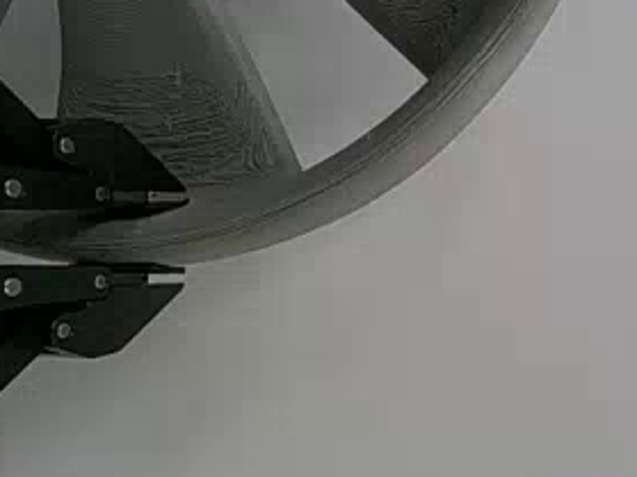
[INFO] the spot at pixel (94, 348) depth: 0.121 meters.
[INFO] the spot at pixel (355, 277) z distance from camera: 0.232 meters.
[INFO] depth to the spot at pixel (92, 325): 0.120 meters.
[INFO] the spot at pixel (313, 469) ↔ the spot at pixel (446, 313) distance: 0.100 meters.
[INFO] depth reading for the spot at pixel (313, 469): 0.240 meters.
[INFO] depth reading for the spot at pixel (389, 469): 0.233 meters.
